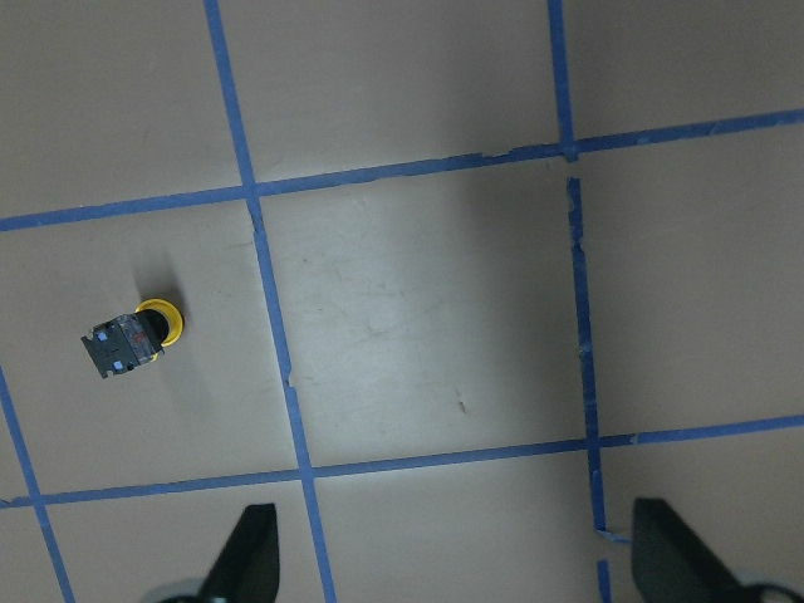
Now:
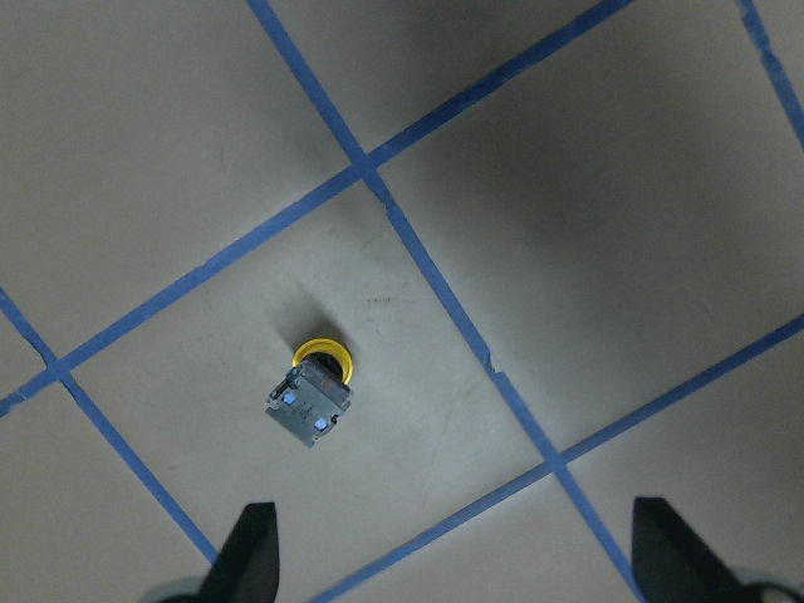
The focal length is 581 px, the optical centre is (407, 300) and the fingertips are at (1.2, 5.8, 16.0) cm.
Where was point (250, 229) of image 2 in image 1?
[146, 196]
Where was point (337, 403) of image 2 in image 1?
[136, 356]
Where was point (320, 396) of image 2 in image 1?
[126, 345]
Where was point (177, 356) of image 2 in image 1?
[52, 265]
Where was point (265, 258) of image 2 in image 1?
[148, 222]
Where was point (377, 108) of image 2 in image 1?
[279, 156]
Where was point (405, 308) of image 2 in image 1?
[239, 307]
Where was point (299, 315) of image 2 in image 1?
[157, 276]
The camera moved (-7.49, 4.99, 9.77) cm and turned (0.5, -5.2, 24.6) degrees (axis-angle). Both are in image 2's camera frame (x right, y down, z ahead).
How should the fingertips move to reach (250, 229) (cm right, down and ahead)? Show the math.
Same point in image 1: (146, 196)
Lens distortion: small
Without the rotation = (146, 196) rotated by (-0.5, 5.2, -24.6) degrees = (188, 308)
Shift in y = 308 - 229 = 79 px
Pixels from centre = 308 - 300 = 8 px
Depth = (focal length * move down - pixels from centre * move ahead) / shift = (581 * 4.99 - 8 * 9.77) / 79 = (2899.19 - 78.16) / 79 = 2821.03 / 79 = 35.7 cm
Right of the camera = (x - centre x) * depth / focal length = (250 - 407) * 35.7 / 581 = -9.6 cm
Down from the camera = (y - centre y) * depth / focal length = (229 - 300) * 35.7 / 581 = -4.4 cm
From the fingertips = (right, down, depth) - fingertips = (-9.6, -4.4, 35.7) - (1.2, 5.8, 16.0) = (-10.8, -10.2, 19.7) cm
Between the fingers? no
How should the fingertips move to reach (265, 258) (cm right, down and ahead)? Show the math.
Same point in image 1: (148, 222)
Lens distortion: small
Without the rotation = (148, 222) rotated by (-0.5, 5.2, -24.6) degrees = (200, 329)
Shift in y = 329 - 258 = 71 px
Pixels from centre = 329 - 300 = 29 px
Depth = (focal length * move down - pixels from centre * move ahead) / shift = (581 * 4.99 - 29 * 9.77) / 71 = (2899.19 - 283.33) / 71 = 2615.86 / 71 = 36.8 cm
Right of the camera = (x - centre x) * depth / focal length = (265 - 407) * 36.8 / 581 = -9.0 cm
Down from the camera = (y - centre y) * depth / focal length = (258 - 300) * 36.8 / 581 = -2.7 cm
From the fingertips = (right, down, depth) - fingertips = (-9.0, -2.7, 36.8) - (1.2, 5.8, 16.0) = (-10.2, -8.5, 20.8) cm
Between the fingers? no
